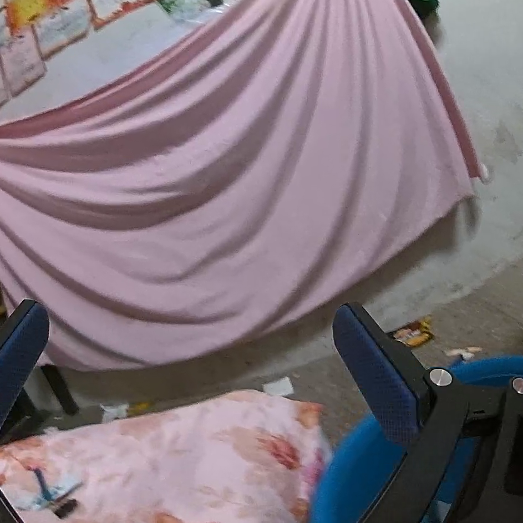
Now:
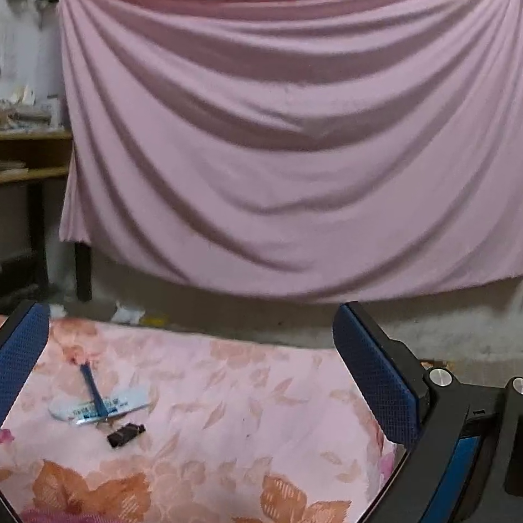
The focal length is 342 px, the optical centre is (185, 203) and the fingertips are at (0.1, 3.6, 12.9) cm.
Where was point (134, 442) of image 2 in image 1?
[74, 511]
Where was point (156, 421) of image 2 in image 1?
[89, 493]
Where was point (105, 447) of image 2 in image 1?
[54, 519]
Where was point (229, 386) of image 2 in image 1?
[135, 453]
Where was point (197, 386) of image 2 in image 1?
[112, 460]
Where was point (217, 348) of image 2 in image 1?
[125, 427]
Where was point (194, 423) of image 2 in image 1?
[112, 487]
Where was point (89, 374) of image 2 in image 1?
[40, 474]
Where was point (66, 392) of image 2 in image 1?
[27, 491]
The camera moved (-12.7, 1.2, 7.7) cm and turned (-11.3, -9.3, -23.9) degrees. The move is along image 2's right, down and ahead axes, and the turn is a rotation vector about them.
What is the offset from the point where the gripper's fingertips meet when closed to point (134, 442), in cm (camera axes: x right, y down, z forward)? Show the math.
Same point in image 1: (74, 511)
Lens distortion: too large to triangulate
Depth by eye ≈ 19.5 cm
Right of the camera ≈ -3.6 cm
Down from the camera ≈ 16.8 cm
From the fingertips = (right, down, depth) − fingertips = (-3.6, 16.8, 19.5) − (0.1, 3.6, 12.9) = (-3.7, 13.2, 6.6) cm
Between the fingers? no
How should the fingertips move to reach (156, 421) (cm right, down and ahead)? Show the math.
Same point in image 1: (89, 493)
Lens distortion: too large to triangulate
Depth by eye ≈ 22.1 cm
Right of the camera ≈ -2.2 cm
Down from the camera ≈ 16.5 cm
From the fingertips = (right, down, depth) − fingertips = (-2.2, 16.5, 22.1) − (0.1, 3.6, 12.9) = (-2.3, 12.9, 9.2) cm
Between the fingers? no
